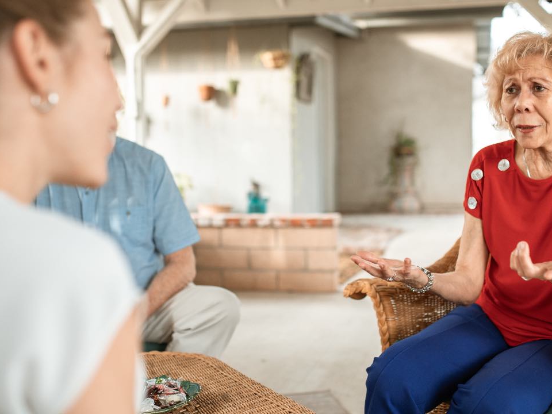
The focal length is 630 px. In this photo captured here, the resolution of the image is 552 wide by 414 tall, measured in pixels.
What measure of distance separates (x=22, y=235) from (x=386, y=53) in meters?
10.4

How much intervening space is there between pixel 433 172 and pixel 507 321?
899 centimetres

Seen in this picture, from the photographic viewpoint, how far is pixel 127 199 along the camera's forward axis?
2.04m

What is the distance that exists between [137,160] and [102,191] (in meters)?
0.15

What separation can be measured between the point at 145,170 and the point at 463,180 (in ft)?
28.5

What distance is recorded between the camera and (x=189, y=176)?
8142 millimetres

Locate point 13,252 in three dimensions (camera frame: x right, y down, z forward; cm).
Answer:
(-20, 3, 49)

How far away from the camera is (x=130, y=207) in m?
2.04

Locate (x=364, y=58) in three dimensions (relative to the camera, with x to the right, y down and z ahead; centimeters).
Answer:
(149, -249, 1044)

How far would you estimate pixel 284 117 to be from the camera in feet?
26.1

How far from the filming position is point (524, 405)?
1.29 m

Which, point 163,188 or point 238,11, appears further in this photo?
point 238,11

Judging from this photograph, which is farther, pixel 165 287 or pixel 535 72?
pixel 165 287

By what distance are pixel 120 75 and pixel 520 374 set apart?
8.14 m

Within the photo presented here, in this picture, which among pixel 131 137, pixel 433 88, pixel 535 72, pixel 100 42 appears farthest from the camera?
pixel 433 88

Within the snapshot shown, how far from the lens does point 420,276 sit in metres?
1.60

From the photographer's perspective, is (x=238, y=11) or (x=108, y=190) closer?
(x=108, y=190)

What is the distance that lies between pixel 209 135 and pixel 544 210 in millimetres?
6862

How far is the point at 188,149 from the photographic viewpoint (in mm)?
8245

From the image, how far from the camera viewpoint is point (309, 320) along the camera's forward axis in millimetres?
3799

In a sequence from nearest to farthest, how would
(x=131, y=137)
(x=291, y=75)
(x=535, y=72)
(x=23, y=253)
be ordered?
(x=23, y=253), (x=535, y=72), (x=131, y=137), (x=291, y=75)

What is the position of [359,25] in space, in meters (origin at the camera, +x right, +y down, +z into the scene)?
(1.32, -2.87, 9.88)

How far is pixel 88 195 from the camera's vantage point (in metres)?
1.99
